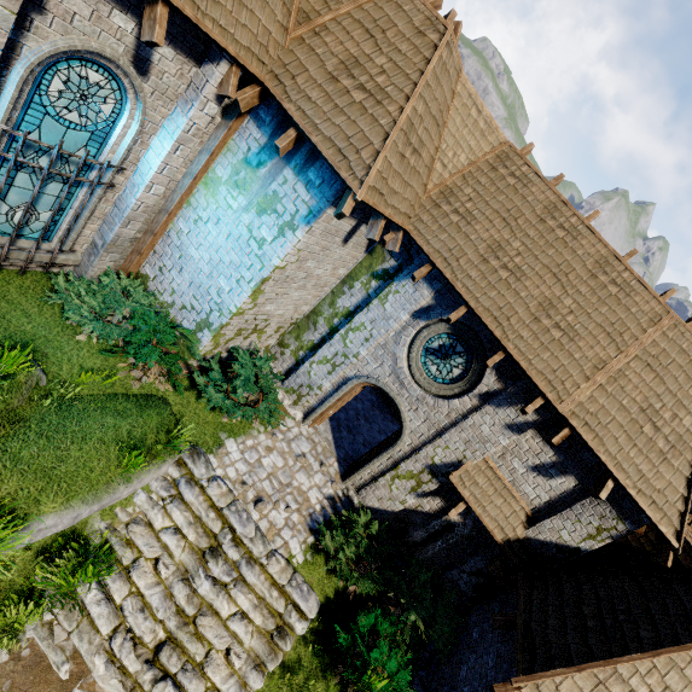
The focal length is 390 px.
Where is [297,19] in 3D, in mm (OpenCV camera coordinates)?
(-912, -6257, 7594)

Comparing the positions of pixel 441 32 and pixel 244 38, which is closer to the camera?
pixel 244 38

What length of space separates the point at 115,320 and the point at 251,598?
22.1ft

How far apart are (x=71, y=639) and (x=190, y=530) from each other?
228 cm

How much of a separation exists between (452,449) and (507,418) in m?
1.59

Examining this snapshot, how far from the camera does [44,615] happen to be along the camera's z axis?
6611 mm

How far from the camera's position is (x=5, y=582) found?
21.3 ft

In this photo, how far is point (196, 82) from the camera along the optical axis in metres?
7.04

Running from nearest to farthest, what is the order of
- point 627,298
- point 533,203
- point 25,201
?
point 25,201
point 627,298
point 533,203

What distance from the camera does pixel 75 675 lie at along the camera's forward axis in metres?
6.43

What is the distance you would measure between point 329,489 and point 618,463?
6888mm

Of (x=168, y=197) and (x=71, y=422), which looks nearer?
(x=71, y=422)

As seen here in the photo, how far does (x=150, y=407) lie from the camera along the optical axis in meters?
8.33

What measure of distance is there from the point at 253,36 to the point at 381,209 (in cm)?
360

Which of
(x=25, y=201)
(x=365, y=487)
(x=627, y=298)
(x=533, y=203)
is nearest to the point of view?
(x=25, y=201)

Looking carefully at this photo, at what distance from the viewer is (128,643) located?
684 centimetres

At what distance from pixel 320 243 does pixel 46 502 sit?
6.56 metres

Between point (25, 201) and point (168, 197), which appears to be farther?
point (168, 197)

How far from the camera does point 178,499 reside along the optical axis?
8.16m

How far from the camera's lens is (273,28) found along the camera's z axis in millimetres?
7148

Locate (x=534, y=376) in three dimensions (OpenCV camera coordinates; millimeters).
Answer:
(4145, 676, 8315)

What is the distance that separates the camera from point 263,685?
748 cm

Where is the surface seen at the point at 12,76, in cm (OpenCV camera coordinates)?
(-460, -371, 560)
